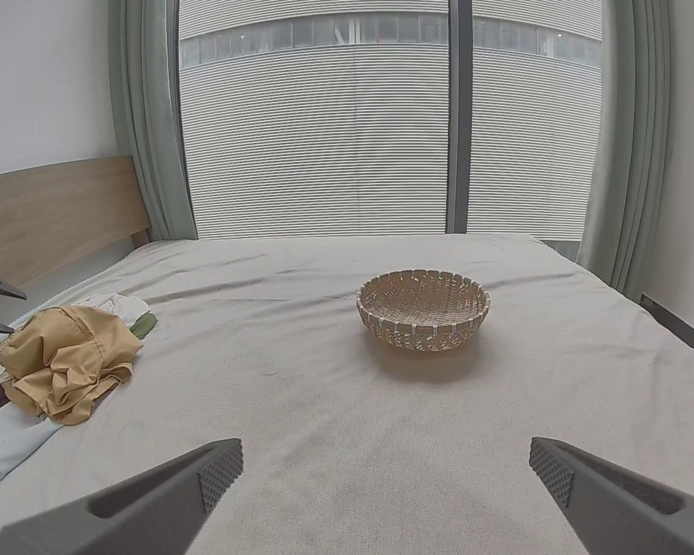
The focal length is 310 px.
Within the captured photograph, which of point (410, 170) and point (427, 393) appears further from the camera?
point (410, 170)

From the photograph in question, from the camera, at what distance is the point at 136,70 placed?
119.7 cm

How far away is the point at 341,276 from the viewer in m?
0.966

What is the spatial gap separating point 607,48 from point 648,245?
1.014 m

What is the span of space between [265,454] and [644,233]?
1.853m

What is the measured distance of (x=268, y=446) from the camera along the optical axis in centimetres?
40.2

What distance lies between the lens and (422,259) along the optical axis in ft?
3.546

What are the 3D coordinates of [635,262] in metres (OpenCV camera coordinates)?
(1.498, -0.092, 1.217)

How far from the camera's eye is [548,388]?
0.437 meters

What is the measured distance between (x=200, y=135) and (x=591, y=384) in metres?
1.837

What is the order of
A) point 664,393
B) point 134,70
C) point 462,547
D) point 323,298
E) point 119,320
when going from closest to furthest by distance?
point 462,547 → point 664,393 → point 119,320 → point 323,298 → point 134,70

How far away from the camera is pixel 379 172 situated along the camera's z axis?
1.487 m

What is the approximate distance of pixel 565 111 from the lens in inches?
45.52

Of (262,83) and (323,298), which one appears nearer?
(323,298)

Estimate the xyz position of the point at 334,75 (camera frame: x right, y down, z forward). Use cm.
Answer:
(-7.7, -95.2, 133.2)

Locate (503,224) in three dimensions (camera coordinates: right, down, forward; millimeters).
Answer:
(765, -270, 1406)

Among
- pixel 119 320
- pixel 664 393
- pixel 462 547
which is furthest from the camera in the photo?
pixel 119 320

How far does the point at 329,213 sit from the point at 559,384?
131.6 centimetres

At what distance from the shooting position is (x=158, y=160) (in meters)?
1.379

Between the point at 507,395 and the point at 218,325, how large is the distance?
0.643m

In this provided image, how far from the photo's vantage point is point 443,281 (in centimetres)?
72.4

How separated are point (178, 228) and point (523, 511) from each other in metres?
1.757

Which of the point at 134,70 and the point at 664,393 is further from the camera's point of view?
the point at 134,70
